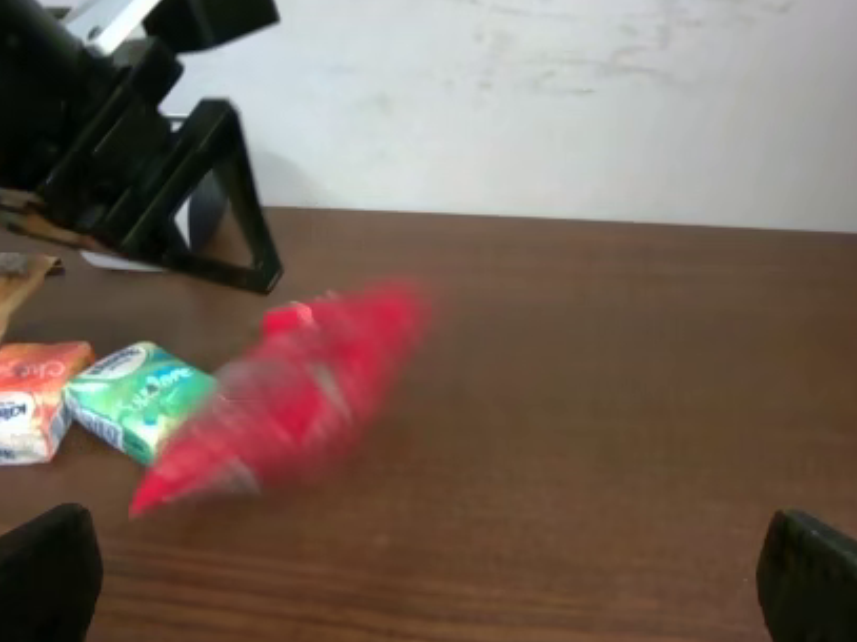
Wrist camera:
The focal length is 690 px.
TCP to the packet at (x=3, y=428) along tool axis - 7.9 inches
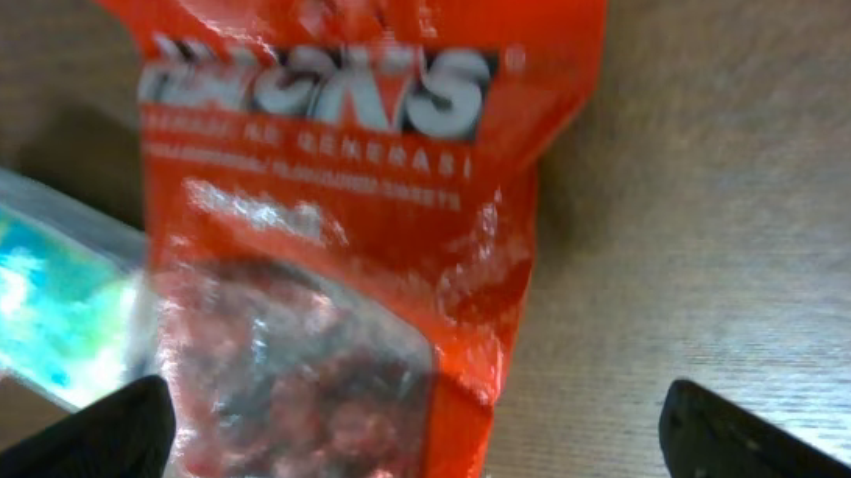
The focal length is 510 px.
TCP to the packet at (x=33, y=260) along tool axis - 1.9 inches
